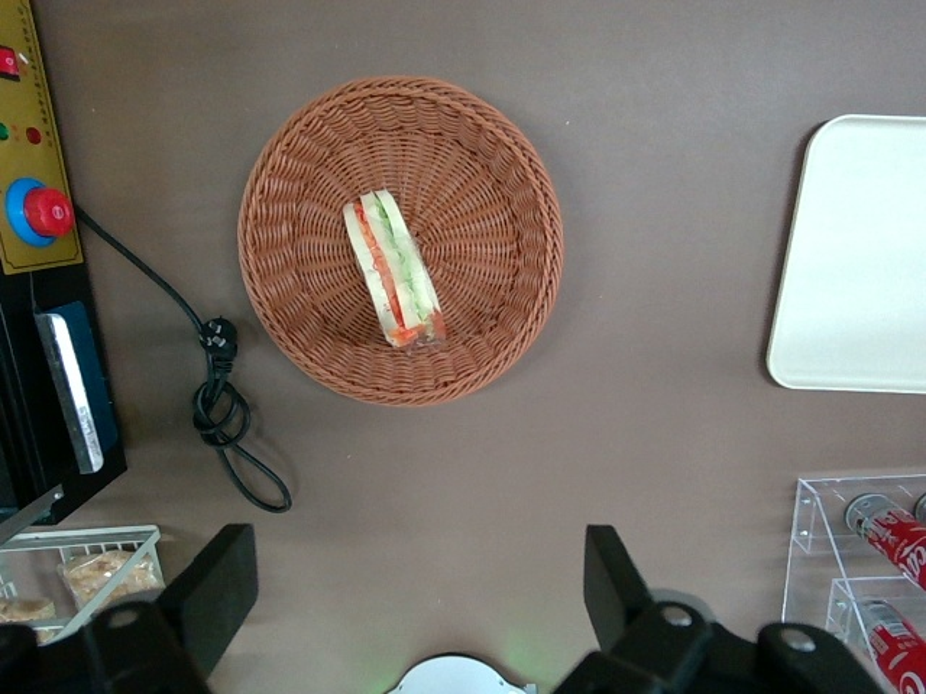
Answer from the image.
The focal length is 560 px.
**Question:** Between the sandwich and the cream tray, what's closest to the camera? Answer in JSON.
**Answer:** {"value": "sandwich"}

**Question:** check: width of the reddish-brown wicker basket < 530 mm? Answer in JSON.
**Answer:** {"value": true}

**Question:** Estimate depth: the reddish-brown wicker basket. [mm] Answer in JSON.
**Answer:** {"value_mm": 532}

